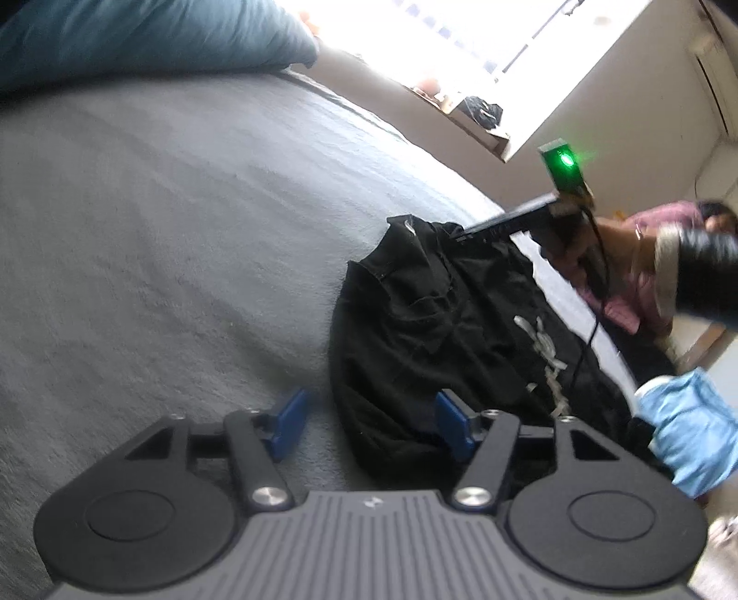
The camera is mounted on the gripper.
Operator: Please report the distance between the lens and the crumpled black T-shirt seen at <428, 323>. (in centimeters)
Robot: Somewhere near 19.8 centimeters.
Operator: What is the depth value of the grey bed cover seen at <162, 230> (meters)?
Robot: It's about 0.178 meters away.
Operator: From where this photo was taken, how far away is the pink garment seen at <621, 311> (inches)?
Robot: The pink garment seen at <621, 311> sits about 33.6 inches away.
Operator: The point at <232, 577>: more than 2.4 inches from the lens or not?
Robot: no
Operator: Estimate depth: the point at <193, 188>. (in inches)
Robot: That's 8.6 inches.
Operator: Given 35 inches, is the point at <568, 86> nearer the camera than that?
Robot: no
